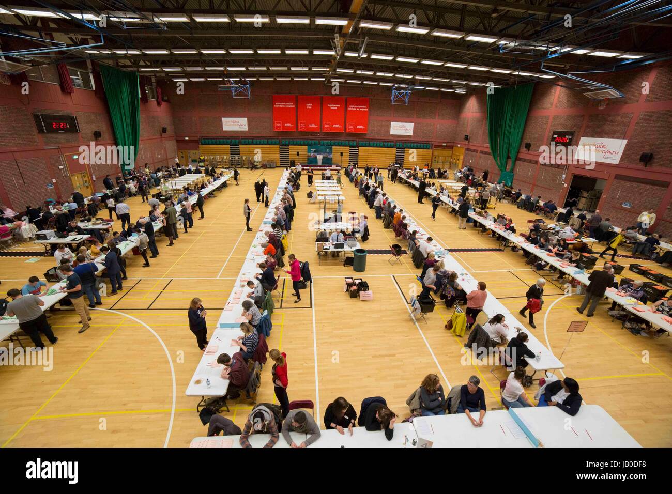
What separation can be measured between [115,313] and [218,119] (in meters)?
29.8

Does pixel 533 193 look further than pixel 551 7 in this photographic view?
Yes

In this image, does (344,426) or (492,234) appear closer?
(344,426)

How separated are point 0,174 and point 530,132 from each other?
32954 mm

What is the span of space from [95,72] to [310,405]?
26.4 m

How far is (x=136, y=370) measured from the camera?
262 inches

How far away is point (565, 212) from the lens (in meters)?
17.3

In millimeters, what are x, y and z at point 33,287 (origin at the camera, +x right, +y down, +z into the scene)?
(-7672, 1017, 7457)

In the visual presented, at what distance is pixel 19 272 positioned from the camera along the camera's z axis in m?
10.8

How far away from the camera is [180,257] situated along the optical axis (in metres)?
12.4

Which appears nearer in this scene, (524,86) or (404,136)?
(524,86)

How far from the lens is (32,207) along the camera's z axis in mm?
15312

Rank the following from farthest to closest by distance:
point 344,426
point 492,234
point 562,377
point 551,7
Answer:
point 492,234 > point 551,7 > point 562,377 > point 344,426

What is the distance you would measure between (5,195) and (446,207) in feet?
80.2

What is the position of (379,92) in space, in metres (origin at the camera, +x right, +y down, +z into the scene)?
(4.95, -17.47, 33.25)

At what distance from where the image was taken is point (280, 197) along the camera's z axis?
58.3 ft

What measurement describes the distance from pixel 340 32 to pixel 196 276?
12801 mm

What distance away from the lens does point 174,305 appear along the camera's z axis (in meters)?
9.12

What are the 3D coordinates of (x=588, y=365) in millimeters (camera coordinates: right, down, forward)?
(6183, 2892, 7191)

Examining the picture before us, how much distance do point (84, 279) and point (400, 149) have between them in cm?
3386

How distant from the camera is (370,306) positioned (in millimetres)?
9234

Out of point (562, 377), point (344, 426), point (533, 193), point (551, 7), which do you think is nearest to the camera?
point (344, 426)

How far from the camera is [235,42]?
18828 millimetres
